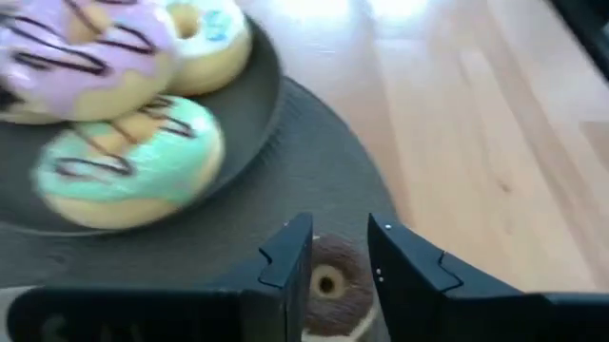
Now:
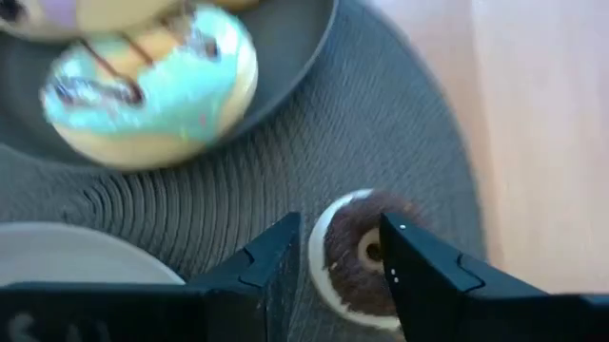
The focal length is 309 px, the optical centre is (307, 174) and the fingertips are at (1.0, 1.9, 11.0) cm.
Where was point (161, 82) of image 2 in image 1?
[146, 156]
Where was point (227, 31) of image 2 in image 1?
[197, 115]
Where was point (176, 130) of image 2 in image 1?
[158, 194]
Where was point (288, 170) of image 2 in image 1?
[253, 223]
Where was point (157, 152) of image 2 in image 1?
[142, 213]
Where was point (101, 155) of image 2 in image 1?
[92, 219]
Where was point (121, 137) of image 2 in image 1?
[112, 202]
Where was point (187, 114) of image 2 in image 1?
[168, 181]
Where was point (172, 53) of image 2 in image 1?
[153, 133]
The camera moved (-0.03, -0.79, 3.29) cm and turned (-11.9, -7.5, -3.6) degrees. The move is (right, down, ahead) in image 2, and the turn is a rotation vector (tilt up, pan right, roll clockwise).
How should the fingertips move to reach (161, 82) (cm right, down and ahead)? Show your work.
In image 1: (146, 156)
Lens distortion: small
With the camera's turn undone = (146, 156) rotated by (11.9, 7.5, 3.6) degrees = (193, 84)
Shift in x = 193 - 161 = 32 px
Pixels from centre = 193 - 307 = -114 px
Depth = (focal length · move right - pixels from centre · move ahead) / shift = (309 · (-0.03) - (-114) · 3.29) / 32 = (-9.27 - (-375.06)) / 32 = 365.79 / 32 = 11.4 cm
Right of the camera = (x - centre x) · depth / focal length = (161 - 307) · 11.4 / 309 = -5.4 cm
Down from the camera = (y - centre y) · depth / focal length = (82 - 174) · 11.4 / 309 = -3.4 cm
Offset = (right, down, depth) - fingertips = (-5.4, -3.4, 11.4) - (1.0, 1.9, 11.0) = (-6.4, -5.3, 0.4) cm
Between the fingers? no
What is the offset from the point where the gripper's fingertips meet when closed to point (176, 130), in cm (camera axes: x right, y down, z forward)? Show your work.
In image 1: (158, 194)
Lens distortion: small
With the camera's turn undone = (158, 194) rotated by (11.9, 7.5, 3.6) degrees = (205, 122)
Shift in x = 205 - 176 = 29 px
Pixels from centre = 205 - 307 = -102 px
Depth = (focal length · move right - pixels from centre · move ahead) / shift = (309 · (-0.03) - (-102) · 3.29) / 29 = (-9.27 - (-335.58)) / 29 = 326.31 / 29 = 11.3 cm
Right of the camera = (x - centre x) · depth / focal length = (176 - 307) · 11.3 / 309 = -4.8 cm
Down from the camera = (y - centre y) · depth / focal length = (130 - 174) · 11.3 / 309 = -1.6 cm
Offset = (right, down, depth) - fingertips = (-4.8, -1.6, 11.3) - (1.0, 1.9, 11.0) = (-5.8, -3.5, 0.3) cm
Between the fingers? no
